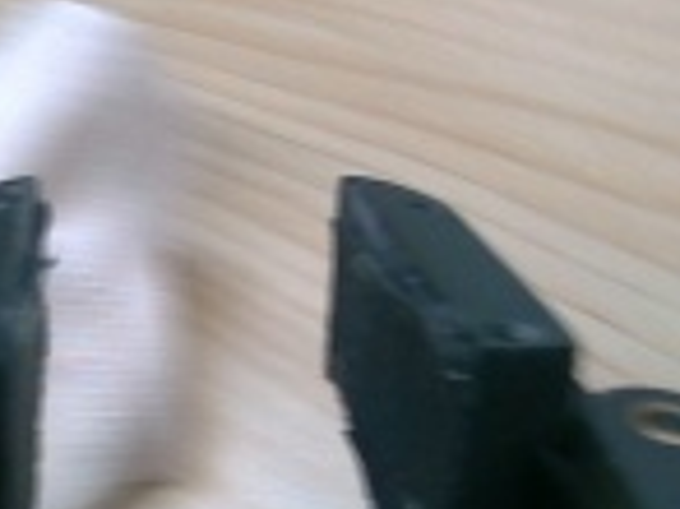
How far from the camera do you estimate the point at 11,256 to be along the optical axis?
79mm

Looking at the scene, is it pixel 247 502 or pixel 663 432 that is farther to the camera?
pixel 247 502

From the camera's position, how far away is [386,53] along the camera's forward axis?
8.94 inches

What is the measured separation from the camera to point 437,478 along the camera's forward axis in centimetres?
7.7

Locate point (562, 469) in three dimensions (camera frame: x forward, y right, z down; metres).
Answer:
(0.075, 0.015, 0.015)

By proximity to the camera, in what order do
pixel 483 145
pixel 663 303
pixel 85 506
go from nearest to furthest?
pixel 85 506, pixel 663 303, pixel 483 145

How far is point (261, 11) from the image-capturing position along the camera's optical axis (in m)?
0.243

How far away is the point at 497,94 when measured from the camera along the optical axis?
214 millimetres

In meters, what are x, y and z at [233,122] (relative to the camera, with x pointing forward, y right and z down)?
(0.217, -0.023, -0.029)

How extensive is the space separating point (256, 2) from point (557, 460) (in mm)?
190

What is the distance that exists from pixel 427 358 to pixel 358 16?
0.173 meters

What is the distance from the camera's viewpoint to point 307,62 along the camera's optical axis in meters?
0.229

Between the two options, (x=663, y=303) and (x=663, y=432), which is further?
(x=663, y=303)

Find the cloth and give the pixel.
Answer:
(30,145)

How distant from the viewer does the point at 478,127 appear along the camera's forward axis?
0.209m

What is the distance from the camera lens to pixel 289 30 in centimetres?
23.7
